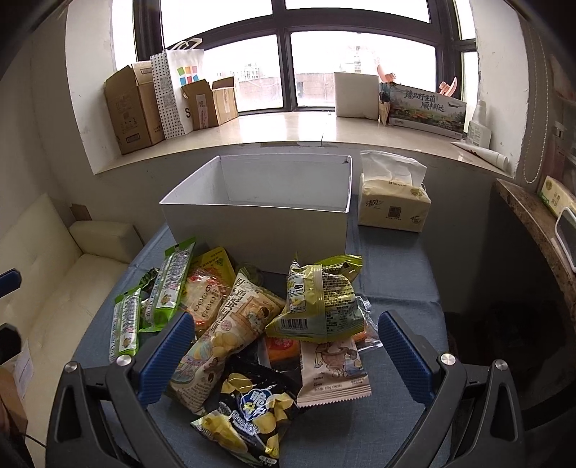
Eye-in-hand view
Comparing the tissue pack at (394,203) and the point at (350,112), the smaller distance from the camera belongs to the tissue pack at (394,203).
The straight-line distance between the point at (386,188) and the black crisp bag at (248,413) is 397 mm.
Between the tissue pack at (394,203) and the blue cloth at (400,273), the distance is 127 mm.
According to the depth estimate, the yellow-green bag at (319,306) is 197 mm from the camera.
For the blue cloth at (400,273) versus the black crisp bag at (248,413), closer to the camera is the black crisp bag.
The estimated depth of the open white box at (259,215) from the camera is 271 mm.
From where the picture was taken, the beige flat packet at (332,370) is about 181 mm away.
